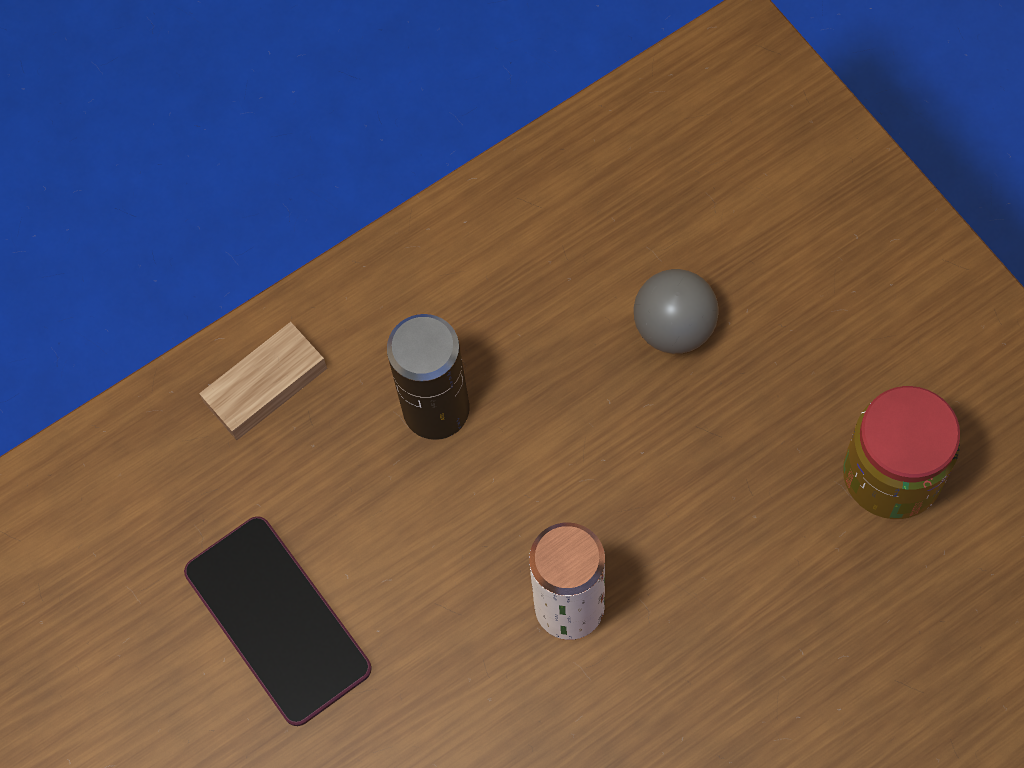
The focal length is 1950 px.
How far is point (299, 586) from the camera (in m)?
1.487
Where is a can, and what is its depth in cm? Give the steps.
Location: (429, 376)
Edge pixels: (395, 385), (462, 368)
Apparent size = √((462 − 395)² + (385 − 368)²) = 69 px
Physical size ≈ 5.1 cm
Depth = focal length × physical size ÷ apparent size = 1950 × 5.1 ÷ 69 = 144.1 cm
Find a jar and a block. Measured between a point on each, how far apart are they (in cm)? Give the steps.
Jar: pixel (901, 452), depth ≈ 141.2 cm
Block: pixel (263, 380), depth ≈ 153.6 cm
Gap in the image plane ≈ 48.2 cm
Depth gap = 153.6 − 141.2 = 12.4 cm
Total distance = √(gap in the image plane² + depth gap²) = √(48.2² + 12.4²) = 49.8 cm
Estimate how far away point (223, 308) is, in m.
2.246
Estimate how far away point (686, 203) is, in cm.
160.2
